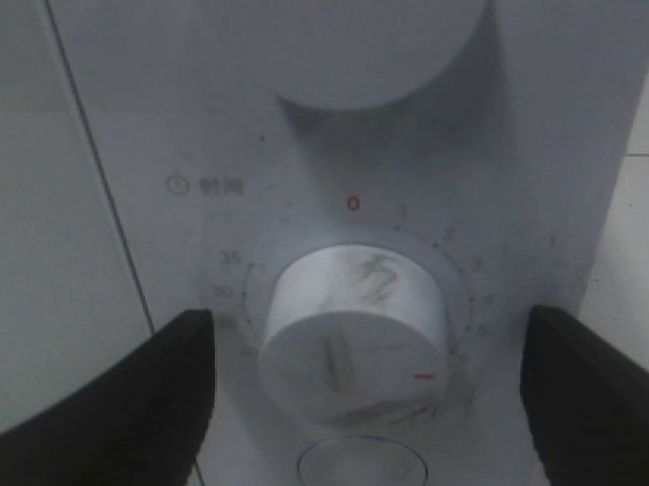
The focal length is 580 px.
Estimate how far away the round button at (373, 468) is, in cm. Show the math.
Actual size ≈ 3.5 cm
Opposite edges: (297, 468), (426, 468)
Apparent size = 426 - 297 = 129 px
Depth = focal length * actual size / apparent size = 580 * 3.5 / 129 = 15.7 cm
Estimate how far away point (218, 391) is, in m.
0.14
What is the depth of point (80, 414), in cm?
7.7
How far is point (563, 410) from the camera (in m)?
0.10
